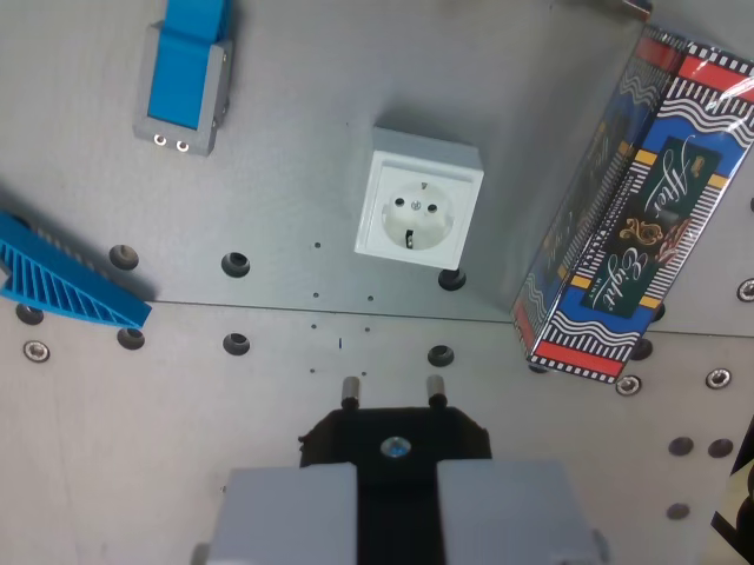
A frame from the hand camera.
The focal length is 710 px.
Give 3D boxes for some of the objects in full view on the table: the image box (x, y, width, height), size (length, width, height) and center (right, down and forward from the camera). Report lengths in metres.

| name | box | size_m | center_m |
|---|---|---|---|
| white power socket | [355, 128, 129, 142] | [0.062, 0.059, 0.051] | [0.022, -0.050, 0.410] |

